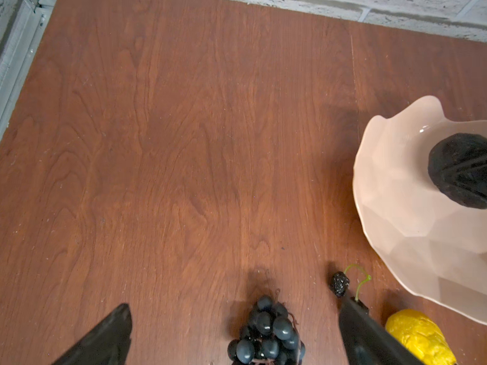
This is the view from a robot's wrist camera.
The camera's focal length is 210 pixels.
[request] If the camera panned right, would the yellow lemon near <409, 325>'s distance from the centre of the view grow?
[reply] no
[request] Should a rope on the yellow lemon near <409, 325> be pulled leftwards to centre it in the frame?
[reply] yes
